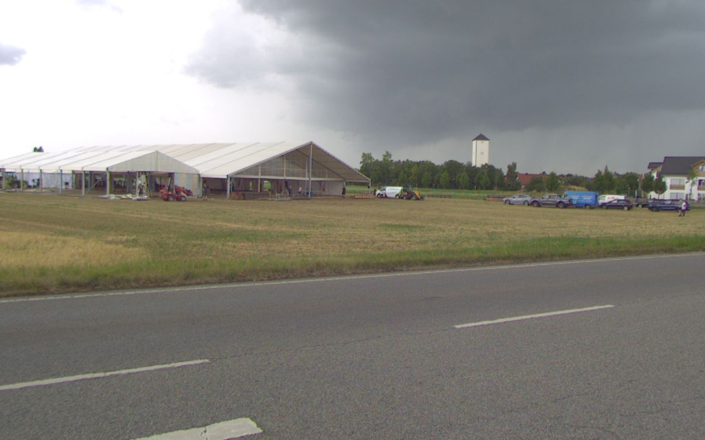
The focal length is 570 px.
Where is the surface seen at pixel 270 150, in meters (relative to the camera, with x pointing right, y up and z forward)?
(-10.76, 8.75, 73.56)

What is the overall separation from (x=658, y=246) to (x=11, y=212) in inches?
1293

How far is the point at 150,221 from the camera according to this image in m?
30.0

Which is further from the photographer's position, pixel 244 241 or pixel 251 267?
pixel 244 241

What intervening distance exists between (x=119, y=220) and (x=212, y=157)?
156ft

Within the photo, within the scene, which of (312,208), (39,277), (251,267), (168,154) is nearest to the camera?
(39,277)

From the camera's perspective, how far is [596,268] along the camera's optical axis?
12079mm

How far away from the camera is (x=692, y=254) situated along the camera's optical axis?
605 inches

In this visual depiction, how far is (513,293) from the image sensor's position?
8845mm

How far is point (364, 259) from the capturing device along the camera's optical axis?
38.3ft

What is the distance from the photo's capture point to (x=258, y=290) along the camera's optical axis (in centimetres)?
862

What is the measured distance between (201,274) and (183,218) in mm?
24416

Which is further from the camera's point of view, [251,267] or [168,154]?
[168,154]

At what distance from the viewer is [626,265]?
12547 mm

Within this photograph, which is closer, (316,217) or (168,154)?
(316,217)

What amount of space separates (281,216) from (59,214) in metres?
13.4

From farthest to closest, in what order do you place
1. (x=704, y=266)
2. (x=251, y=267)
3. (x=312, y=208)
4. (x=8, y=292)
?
(x=312, y=208) → (x=704, y=266) → (x=251, y=267) → (x=8, y=292)

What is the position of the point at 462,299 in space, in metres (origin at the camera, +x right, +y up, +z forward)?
(1.57, -1.08, 8.27)

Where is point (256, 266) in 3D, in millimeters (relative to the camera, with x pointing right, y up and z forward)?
(-1782, -812, 10468)

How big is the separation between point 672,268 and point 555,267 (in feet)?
7.99

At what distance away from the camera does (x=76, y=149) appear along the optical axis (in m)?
71.6

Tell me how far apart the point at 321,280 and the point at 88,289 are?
3626mm

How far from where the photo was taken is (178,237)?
21261 mm
